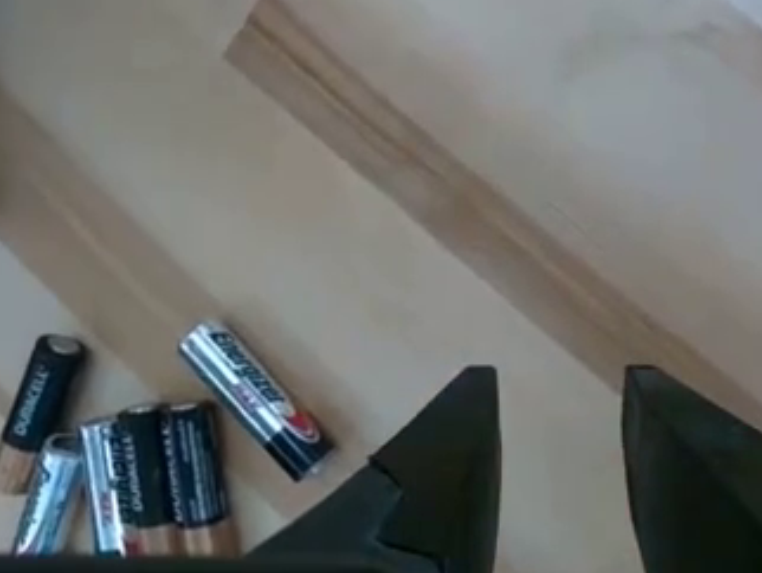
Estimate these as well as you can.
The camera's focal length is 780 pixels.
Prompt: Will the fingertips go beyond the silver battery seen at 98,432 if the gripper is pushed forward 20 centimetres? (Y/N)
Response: Y

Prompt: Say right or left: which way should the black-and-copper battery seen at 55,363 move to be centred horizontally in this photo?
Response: right

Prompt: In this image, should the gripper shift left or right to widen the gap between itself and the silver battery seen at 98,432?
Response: right

